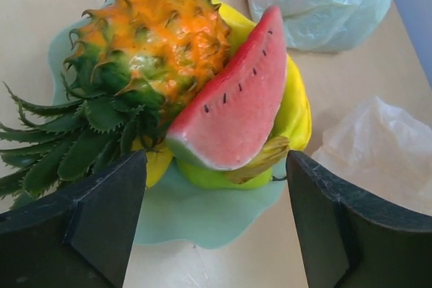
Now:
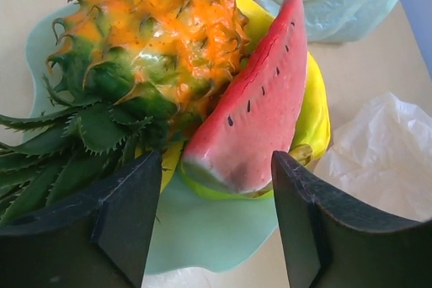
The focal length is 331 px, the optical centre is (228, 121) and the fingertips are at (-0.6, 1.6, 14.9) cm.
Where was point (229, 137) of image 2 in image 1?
[205, 122]
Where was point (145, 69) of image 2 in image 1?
[140, 68]
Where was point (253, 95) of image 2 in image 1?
[228, 90]
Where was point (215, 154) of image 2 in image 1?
[191, 133]
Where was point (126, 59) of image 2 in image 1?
[125, 60]
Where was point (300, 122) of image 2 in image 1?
[279, 118]
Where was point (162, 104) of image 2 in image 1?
[154, 96]
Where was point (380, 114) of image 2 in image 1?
[365, 115]
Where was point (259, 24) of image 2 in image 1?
[244, 33]
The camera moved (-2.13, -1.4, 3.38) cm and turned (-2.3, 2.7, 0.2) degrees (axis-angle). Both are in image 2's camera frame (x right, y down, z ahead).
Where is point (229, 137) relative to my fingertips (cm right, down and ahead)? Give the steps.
Match in image 1: (205, 122)
Lens distortion: small
Corrected for the turn = (205, 122) rotated by (2.3, -2.7, -0.2) degrees = (189, 109)
Disparity in x = 189 − 229 = -40 px
Pixels from centre = 189 − 228 = -39 px
Depth = (focal length × move right − pixels from centre × move ahead) ÷ disparity = (331 × (-2.13) − (-39) × 3.38) ÷ (-40) = (-705.03 − (-131.82)) ÷ (-40) = -573.21 ÷ (-40) = 14.3 cm
Right of the camera = (x − centre x) × depth ÷ focal length = (229 − 228) × 14.3 ÷ 331 = 0.0 cm
Down from the camera = (y − centre y) × depth ÷ focal length = (137 − 121) × 14.3 ÷ 331 = 0.7 cm
Offset = (right, down, depth) − fingertips = (0.0, 0.7, 14.3) − (-0.6, 1.6, 14.9) = (0.6, -0.9, -0.6) cm
Between the fingers? maybe
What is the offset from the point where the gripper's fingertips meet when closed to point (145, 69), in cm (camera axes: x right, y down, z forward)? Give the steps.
Match in image 1: (140, 68)
Lens distortion: small
Corrected for the turn = (140, 68) rotated by (2.3, -2.7, -0.2) degrees = (122, 54)
Disparity in x = 122 − 145 = -23 px
Pixels from centre = 122 − 228 = -106 px
Depth = (focal length × move right − pixels from centre × move ahead) ÷ disparity = (331 × (-2.13) − (-106) × 3.38) ÷ (-23) = (-705.03 − (-358.28)) ÷ (-23) = -346.75 ÷ (-23) = 15.1 cm
Right of the camera = (x − centre x) × depth ÷ focal length = (145 − 228) × 15.1 ÷ 331 = -3.8 cm
Down from the camera = (y − centre y) × depth ÷ focal length = (69 − 121) × 15.1 ÷ 331 = -2.4 cm
Offset = (right, down, depth) − fingertips = (-3.8, -2.4, 15.1) − (-0.6, 1.6, 14.9) = (-3.2, -4.0, 0.2) cm
Between the fingers? no
